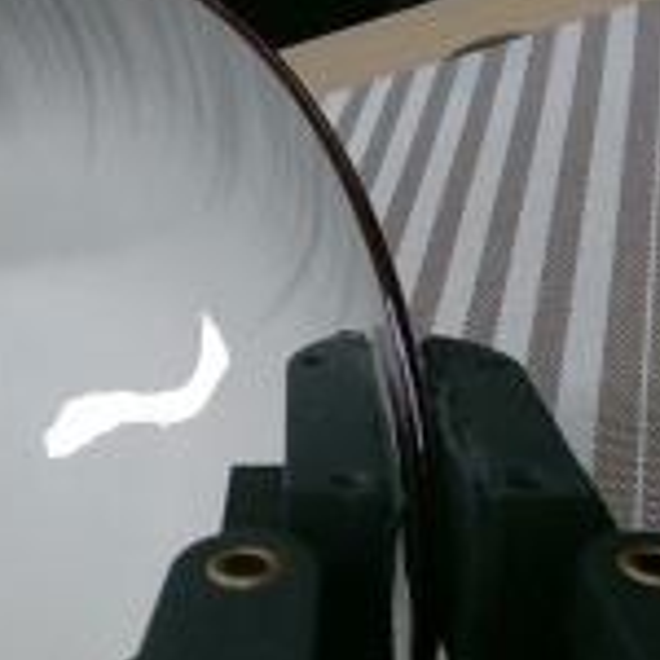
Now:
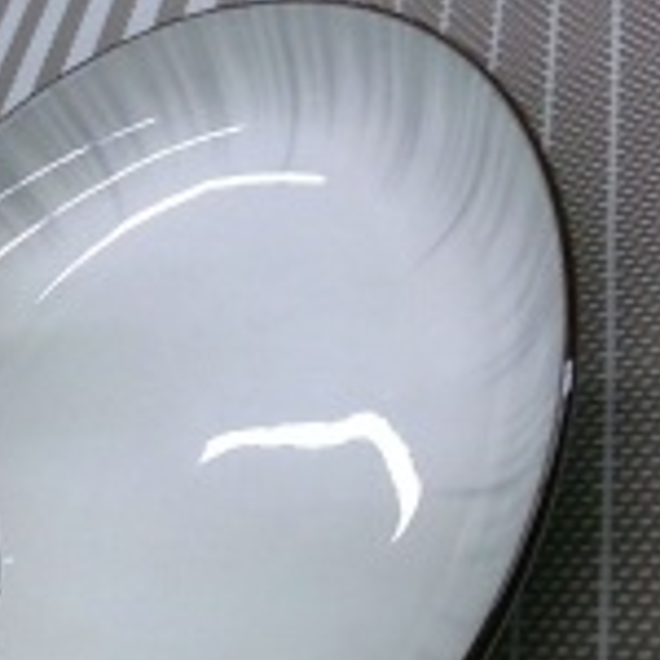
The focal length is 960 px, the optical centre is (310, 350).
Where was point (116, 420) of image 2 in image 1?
hidden
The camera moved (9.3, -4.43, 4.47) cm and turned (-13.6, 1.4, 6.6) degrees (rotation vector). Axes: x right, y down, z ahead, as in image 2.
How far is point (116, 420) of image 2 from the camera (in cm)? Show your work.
In image 1: hidden, so can't triangulate
Depth by eye ≈ 20.6 cm
